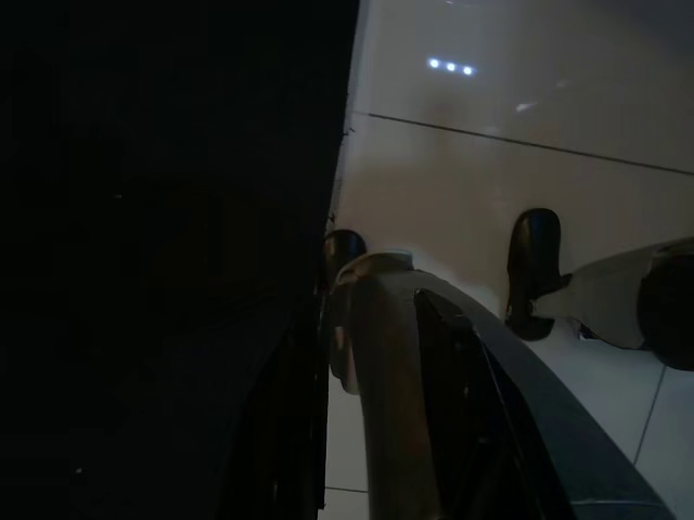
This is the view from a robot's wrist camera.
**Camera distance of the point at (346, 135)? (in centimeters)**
58.1 centimeters

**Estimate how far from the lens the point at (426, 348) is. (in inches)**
4.1 inches

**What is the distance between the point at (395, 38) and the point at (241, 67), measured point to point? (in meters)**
0.204 meters

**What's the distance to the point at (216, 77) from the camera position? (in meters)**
0.548 meters

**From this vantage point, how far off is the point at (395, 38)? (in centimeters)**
56.6 centimeters

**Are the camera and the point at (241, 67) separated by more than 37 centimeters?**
yes

